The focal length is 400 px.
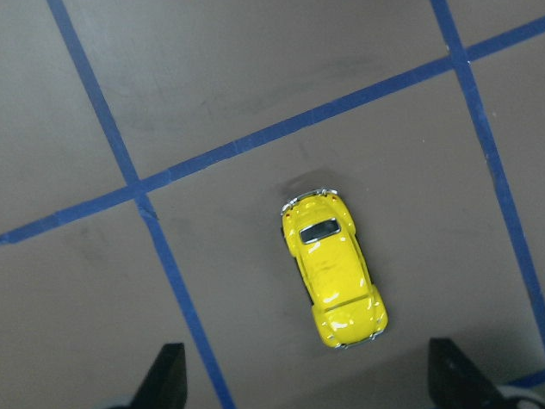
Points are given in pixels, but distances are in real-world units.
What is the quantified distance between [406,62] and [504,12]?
0.07 m

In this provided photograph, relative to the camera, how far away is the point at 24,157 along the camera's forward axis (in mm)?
286

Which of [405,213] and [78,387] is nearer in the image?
[405,213]

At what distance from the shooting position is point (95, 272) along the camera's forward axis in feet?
0.97

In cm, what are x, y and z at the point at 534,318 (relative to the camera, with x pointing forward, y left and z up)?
(28.8, -19.0, -8.3)

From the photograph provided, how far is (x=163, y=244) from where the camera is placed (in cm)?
29.1

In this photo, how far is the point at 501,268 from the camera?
11.20 inches

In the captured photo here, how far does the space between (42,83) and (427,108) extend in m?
0.27

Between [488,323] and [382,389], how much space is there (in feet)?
0.30

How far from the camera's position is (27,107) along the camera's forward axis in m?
0.28

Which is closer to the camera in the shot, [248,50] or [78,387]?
[248,50]

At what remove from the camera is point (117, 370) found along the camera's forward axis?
11.93 inches

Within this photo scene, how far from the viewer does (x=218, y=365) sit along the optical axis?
0.985 feet

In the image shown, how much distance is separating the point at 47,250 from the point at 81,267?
2.7 cm

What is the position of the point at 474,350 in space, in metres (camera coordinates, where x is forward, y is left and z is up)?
(0.292, -0.149, -0.108)

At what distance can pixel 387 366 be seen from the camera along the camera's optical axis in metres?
0.30

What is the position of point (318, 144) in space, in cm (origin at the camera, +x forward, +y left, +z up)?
(27.9, -3.2, 4.2)

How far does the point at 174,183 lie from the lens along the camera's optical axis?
28.5 centimetres

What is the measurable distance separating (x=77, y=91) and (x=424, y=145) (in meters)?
0.24

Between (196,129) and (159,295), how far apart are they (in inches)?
4.89
